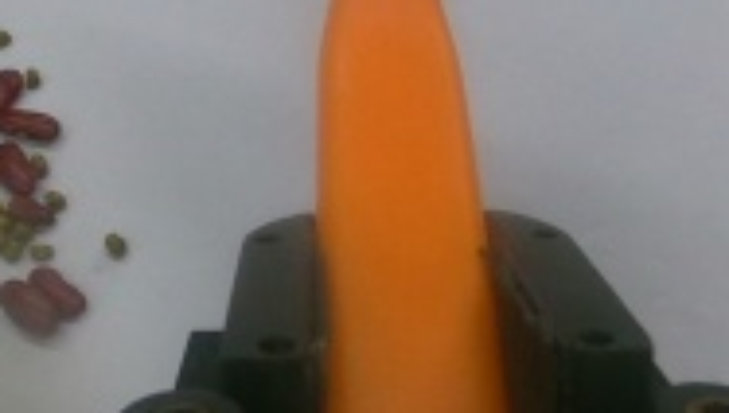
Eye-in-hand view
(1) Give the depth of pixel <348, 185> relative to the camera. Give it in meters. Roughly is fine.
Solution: ~0.09 meters
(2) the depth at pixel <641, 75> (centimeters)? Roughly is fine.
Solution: ~23 centimeters
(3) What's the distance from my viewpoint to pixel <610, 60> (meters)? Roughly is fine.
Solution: ~0.24 meters
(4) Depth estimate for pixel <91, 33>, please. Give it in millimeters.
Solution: ~224 millimeters
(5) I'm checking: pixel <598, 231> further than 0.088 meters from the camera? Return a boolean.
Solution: true
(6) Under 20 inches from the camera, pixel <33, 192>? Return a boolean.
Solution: true
